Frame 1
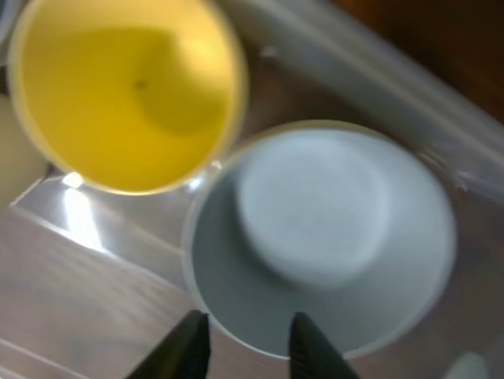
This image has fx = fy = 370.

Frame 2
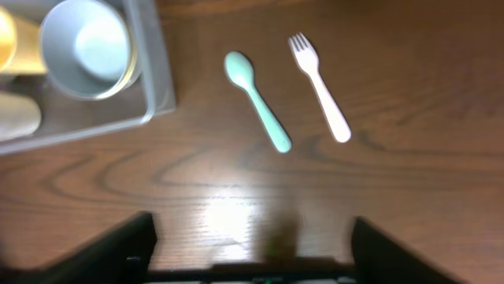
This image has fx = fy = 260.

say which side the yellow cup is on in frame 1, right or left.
Left
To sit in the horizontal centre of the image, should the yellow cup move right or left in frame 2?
Right
